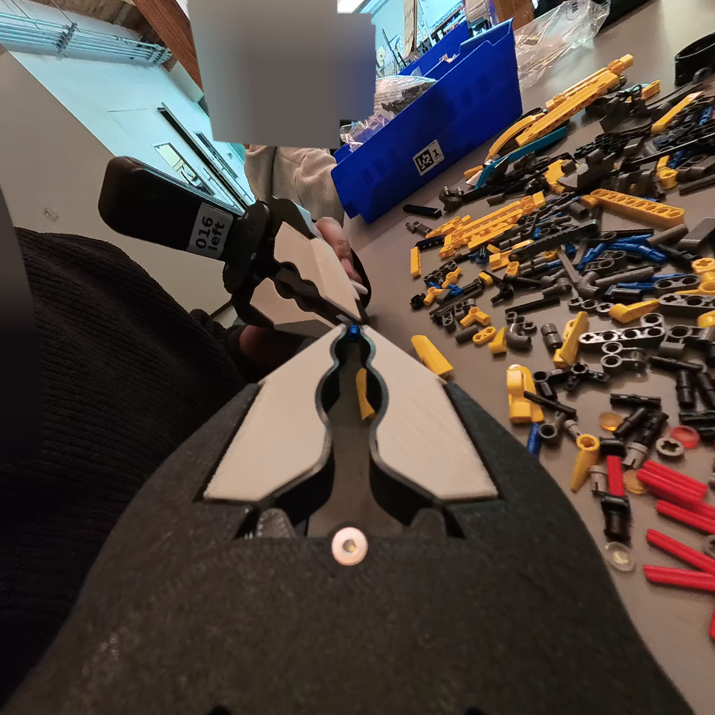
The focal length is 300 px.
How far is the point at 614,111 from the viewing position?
0.862 ft

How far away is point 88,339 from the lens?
249 millimetres

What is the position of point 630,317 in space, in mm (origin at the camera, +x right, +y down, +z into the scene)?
(138, -20, 152)

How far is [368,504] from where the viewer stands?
0.17m

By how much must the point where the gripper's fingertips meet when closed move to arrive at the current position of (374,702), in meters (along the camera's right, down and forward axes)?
(0.002, 0.057, -0.115)

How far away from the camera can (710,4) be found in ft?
1.04

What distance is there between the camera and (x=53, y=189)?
3.19 m

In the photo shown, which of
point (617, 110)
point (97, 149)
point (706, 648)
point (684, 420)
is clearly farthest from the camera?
point (97, 149)

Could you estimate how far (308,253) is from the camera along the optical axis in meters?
0.18

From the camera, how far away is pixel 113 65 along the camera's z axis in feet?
12.40

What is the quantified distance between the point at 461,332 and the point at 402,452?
6.14 inches

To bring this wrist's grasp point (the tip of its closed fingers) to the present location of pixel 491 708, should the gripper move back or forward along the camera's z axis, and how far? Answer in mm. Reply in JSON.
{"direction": "back", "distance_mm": 116}

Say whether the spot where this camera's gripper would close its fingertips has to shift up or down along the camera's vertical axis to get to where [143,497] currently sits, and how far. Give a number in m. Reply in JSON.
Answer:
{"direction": "down", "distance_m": 0.044}

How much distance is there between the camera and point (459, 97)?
1.326 ft

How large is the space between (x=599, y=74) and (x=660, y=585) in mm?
457

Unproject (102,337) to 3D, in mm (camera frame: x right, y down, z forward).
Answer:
(-219, -17, 258)

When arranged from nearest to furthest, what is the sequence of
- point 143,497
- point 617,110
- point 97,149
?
point 143,497 → point 617,110 → point 97,149

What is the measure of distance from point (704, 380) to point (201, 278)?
4530 millimetres

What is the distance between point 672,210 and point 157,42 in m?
6.98

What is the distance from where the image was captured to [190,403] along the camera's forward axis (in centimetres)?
29.0

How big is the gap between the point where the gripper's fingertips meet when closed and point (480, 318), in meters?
0.10

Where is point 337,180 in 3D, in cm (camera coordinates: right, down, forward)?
(-3.0, -27.3, 46.3)

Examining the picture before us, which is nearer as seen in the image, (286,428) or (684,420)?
(286,428)

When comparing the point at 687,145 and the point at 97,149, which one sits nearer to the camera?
the point at 687,145

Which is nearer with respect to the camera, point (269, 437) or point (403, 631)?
point (403, 631)

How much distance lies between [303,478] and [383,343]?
6.5 centimetres

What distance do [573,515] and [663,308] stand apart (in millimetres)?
143
